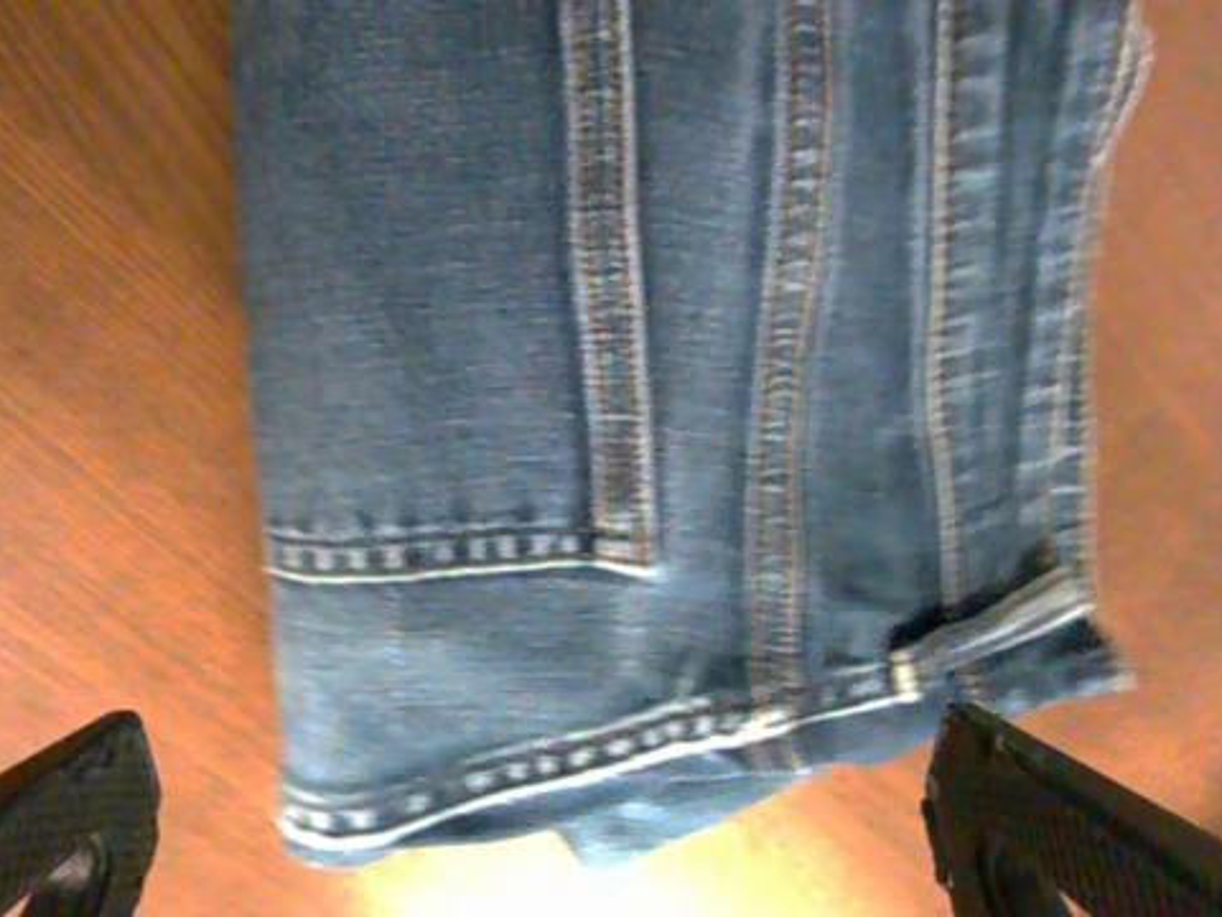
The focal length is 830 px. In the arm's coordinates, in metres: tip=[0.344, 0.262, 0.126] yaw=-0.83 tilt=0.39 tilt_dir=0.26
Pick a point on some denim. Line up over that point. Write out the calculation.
Denim: pixel (668, 243)
Where the gripper would land: (467, 560)
Error right in the image ≈ 0.046 m
Error up in the image ≈ 0.072 m
Image right, in the arm's axes = (cos(yaw), sin(yaw)) = (cos(-0.83), sin(-0.83)) = (0.675, -0.738)
Image up, in the arm's axes = (-sin(yaw), cos(yaw)) = (0.738, 0.675)
Move = error right · image right + error up · image up = 0.046 · (0.675, -0.738) + 0.072 · (0.738, 0.675) = (0.084, 0.015) m
New position = tip + move = (0.344, 0.262) + (0.084, 0.015) = (0.428, 0.277) m
Distance to move = √(0.084² + 0.015²) = 0.085 m
Lined up before the move (within 0.02 m)? 0.085 ≥ 0.02, so no
